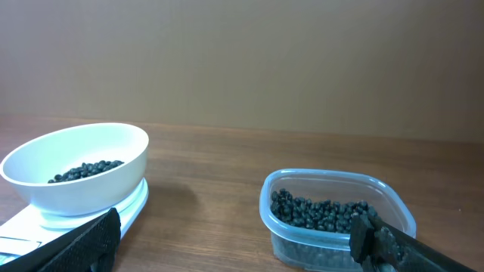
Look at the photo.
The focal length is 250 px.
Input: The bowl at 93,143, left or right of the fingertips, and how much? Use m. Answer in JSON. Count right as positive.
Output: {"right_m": -0.238}
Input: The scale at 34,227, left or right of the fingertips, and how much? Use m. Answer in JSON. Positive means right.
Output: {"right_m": -0.253}
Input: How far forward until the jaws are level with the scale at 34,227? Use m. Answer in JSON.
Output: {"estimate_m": 0.151}
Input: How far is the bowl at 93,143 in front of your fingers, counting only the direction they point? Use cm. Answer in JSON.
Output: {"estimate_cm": 28.0}
